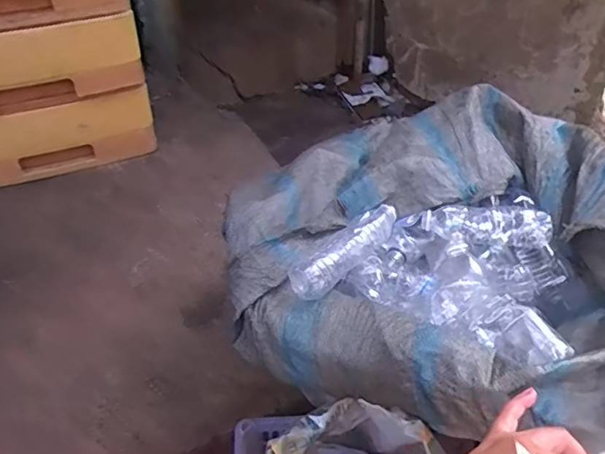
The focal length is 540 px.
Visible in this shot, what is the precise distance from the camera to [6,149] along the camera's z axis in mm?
1163

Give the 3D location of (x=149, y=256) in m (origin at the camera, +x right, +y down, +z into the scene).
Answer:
(-0.334, 0.065, 1.175)

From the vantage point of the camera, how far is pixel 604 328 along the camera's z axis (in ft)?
2.212

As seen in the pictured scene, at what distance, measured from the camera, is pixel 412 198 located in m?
0.848

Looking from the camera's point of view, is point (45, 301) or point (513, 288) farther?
point (45, 301)

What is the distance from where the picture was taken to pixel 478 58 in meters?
1.927

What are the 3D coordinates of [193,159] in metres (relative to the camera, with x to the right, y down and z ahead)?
(-0.283, -0.174, 1.394)

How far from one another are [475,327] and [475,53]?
1.481 meters

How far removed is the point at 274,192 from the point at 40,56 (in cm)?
61.1

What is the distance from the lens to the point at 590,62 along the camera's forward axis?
1585 mm

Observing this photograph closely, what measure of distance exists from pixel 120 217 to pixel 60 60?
0.358 m

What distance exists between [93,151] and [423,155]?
32.67 inches

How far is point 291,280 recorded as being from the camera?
2.390 ft

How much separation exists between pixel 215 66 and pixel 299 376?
1.541 metres

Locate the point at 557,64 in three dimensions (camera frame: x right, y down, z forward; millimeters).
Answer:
(795, -508, 1679)

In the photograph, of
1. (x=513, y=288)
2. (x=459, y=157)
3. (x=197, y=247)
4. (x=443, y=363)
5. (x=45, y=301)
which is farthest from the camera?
(x=197, y=247)

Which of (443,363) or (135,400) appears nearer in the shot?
(443,363)

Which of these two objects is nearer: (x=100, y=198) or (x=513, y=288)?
(x=513, y=288)

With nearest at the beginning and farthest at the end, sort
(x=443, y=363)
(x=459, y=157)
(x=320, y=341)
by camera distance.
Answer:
(x=443, y=363), (x=320, y=341), (x=459, y=157)

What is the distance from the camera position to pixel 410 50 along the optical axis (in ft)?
7.071

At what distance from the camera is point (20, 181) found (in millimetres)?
1255

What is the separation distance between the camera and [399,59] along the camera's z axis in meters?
2.247

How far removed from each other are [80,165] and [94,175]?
0.128 ft
